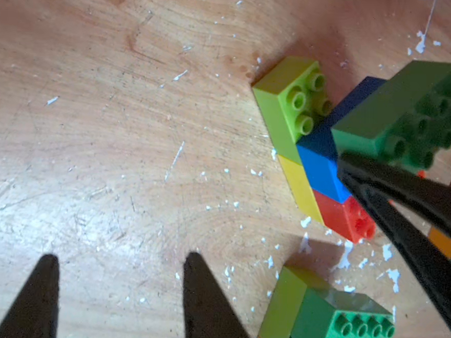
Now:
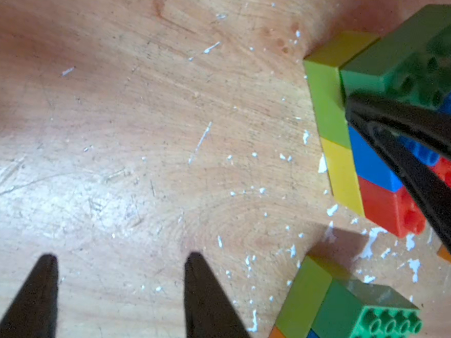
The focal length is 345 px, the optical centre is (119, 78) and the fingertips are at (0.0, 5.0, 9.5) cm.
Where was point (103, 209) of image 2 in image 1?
[87, 224]
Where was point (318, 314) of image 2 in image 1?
[296, 322]
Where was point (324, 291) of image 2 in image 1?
[300, 299]
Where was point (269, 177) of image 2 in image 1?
[242, 191]
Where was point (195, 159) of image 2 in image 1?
[171, 176]
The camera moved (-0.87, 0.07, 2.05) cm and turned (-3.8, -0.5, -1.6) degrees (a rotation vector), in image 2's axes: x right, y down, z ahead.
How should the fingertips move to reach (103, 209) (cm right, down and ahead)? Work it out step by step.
Same point in image 1: (87, 224)
Lens distortion: small
Without the rotation = (87, 224) rotated by (3.8, 0.5, 1.6) degrees = (87, 197)
Disparity in x = 87 - 103 = -16 px
Pixels from centre = 87 - 119 = -32 px
Depth = (focal length · move right - pixels from centre · move ahead) / disparity = (345 · (-0.87) - (-32) · 2.05) / (-16) = (-300.15 - (-65.6)) / (-16) = -234.55 / (-16) = 14.7 cm
Right of the camera ≈ -0.7 cm
Down from the camera ≈ 5.2 cm
From the fingertips = (right, down, depth) - fingertips = (-0.7, 5.2, 14.7) - (0.0, 5.0, 9.5) = (-0.7, 0.2, 5.2) cm
Would the fingertips close on that exact spot? no
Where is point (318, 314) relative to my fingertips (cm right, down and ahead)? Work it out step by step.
Same point in image 1: (296, 322)
Lens distortion: small
Without the rotation = (296, 322) rotated by (3.8, 0.5, 1.6) degrees = (286, 295)
Disparity in x = 286 - 318 = -32 px
Pixels from centre = 286 - 119 = 167 px
Depth = (focal length · move right - pixels from centre · move ahead) / disparity = (345 · (-0.87) - 167 · 2.05) / (-32) = (-300.15 - 342.35) / (-32) = -642.5 / (-32) = 20.1 cm
Right of the camera ≈ 11.6 cm
Down from the camera ≈ 12.9 cm
From the fingertips = (right, down, depth) - fingertips = (11.6, 12.9, 20.1) - (0.0, 5.0, 9.5) = (11.6, 7.9, 10.6) cm
Would the fingertips close on that exact spot? no
